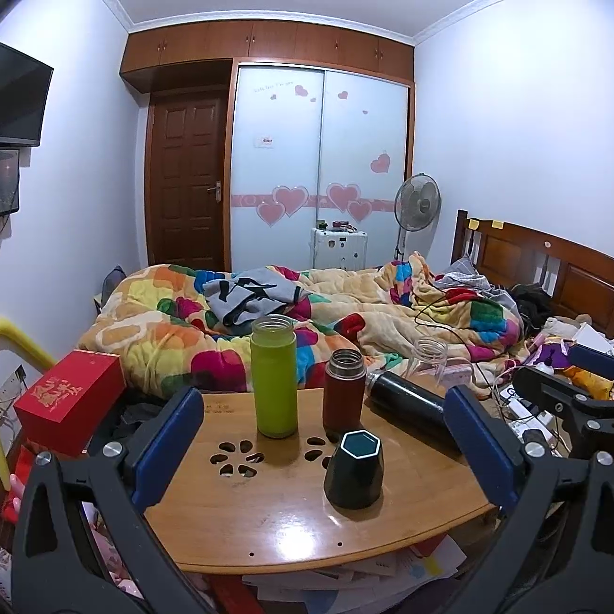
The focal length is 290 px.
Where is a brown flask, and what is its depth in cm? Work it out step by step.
Location: (345, 389)
Opposite edges: (323, 394), (363, 397)
Span in the image = √((363 − 323)² + (397 − 394)²) = 40 px
Physical span ≈ 5.8 cm
Depth = focal length × physical span / span in the image = 290 × 5.8 / 40 = 42.0 cm
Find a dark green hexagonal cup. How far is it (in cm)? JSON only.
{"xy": [354, 469], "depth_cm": 27.5}
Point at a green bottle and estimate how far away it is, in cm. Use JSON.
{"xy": [274, 376], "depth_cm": 36.7}
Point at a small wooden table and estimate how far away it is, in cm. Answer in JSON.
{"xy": [277, 524], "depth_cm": 26.4}
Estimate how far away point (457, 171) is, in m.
1.732
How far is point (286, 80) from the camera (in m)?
1.805
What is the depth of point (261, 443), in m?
0.393
